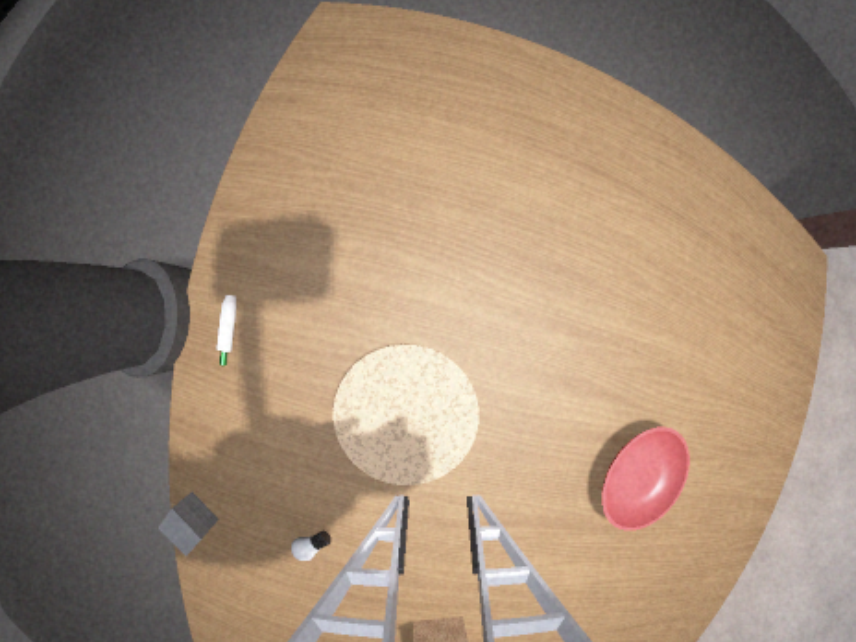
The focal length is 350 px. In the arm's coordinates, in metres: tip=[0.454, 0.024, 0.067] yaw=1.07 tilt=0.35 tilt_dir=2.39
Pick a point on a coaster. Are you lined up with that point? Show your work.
Coaster: pixel (406, 414)
Spot straight below the gripper: (425, 428)
Error right in the image ≈ -0.012 m
Error up in the image ≈ 0.010 m
Image right, in the arm's axes = (cos(yaw), sin(yaw)) = (cos(1.07), sin(1.07)) = (0.480, 0.877)
Image up, in the arm's axes = (-sin(yaw), cos(yaw)) = (-0.877, 0.480)
Move = error right × image right + error up × image up = -0.012 × (0.480, 0.877) + 0.010 × (-0.877, 0.480) = (-0.015, -0.006) m
Goal = tip + move = (0.454, 0.024) + (-0.015, -0.006) = (0.439, 0.018) m
Length of the move = √((-0.015)² + (-0.006)²) = 0.016 m
Lined up (within 0.02 m)? 0.016 < 0.02, so yes
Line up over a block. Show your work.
Block: pixel (189, 523)
Spot straight below the gripper: (425, 428)
Error right in the image ≈ -0.187 m
Error up in the image ≈ -0.071 m
Image right, in the arm's axes = (cos(yaw), sin(yaw)) = (cos(1.07), sin(1.07)) = (0.480, 0.877)
Image up, in the arm's axes = (-sin(yaw), cos(yaw)) = (-0.877, 0.480)
Move = error right × image right + error up × image up = -0.187 × (0.480, 0.877) + (-0.071) × (-0.877, 0.480) = (-0.027, -0.198) m
Goal = tip + move = (0.454, 0.024) + (-0.027, -0.198) = (0.427, -0.174) m
Length of the move = √((-0.027)² + (-0.198)²) = 0.200 m
Lined up already (within 0.02 m)? 0.200 ≥ 0.02, so no
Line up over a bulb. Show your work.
Bulb: pixel (309, 545)
Spot straight below the gripper: (425, 428)
Error right in the image ≈ -0.092 m
Error up in the image ≈ -0.089 m
Image right, in the arm's axes = (cos(yaw), sin(yaw)) = (cos(1.07), sin(1.07)) = (0.480, 0.877)
Image up, in the arm's axes = (-sin(yaw), cos(yaw)) = (-0.877, 0.480)
Move = error right × image right + error up × image up = -0.092 × (0.480, 0.877) + (-0.089) × (-0.877, 0.480) = (0.034, -0.123) m
Goal = tip + move = (0.454, 0.024) + (0.034, -0.123) = (0.488, -0.099) m
Length of the move = √(0.034² + (-0.123)²) = 0.128 m
Lined up already (within 0.02 m)? 0.128 ≥ 0.02, so no
